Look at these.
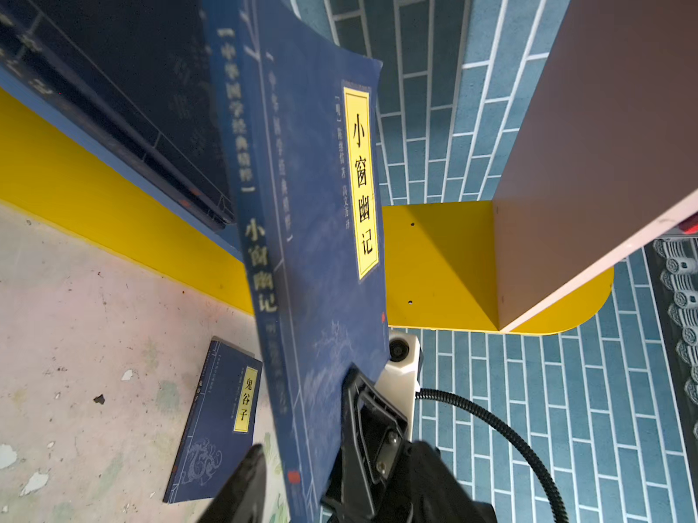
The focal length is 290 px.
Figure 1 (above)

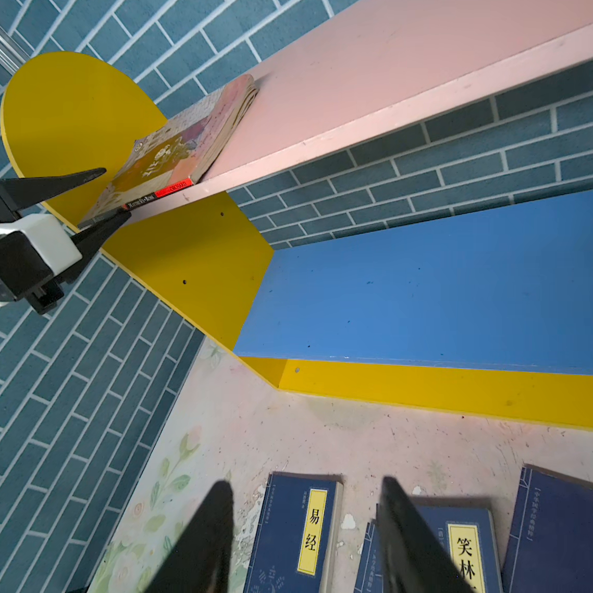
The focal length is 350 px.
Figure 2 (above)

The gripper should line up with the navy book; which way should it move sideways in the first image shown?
Left.

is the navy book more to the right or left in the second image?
Right.

